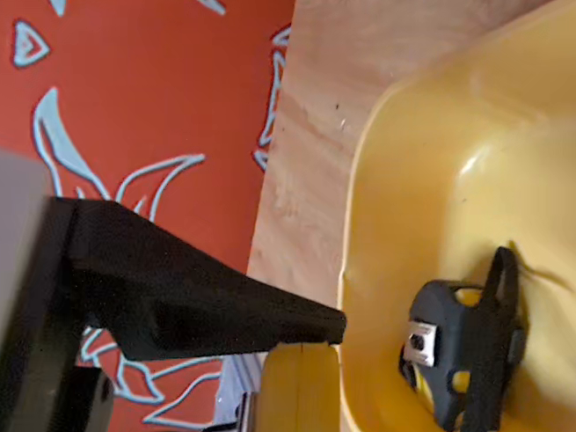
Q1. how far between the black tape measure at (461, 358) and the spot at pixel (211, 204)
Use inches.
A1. 22.4 inches

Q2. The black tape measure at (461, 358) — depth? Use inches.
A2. 10.0 inches

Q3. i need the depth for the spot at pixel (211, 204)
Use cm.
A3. 79.4 centimeters

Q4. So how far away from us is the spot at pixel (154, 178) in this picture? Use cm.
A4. 76.9 centimeters

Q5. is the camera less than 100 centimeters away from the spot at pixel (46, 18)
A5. yep

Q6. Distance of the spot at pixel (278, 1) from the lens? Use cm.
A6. 73.9 centimeters

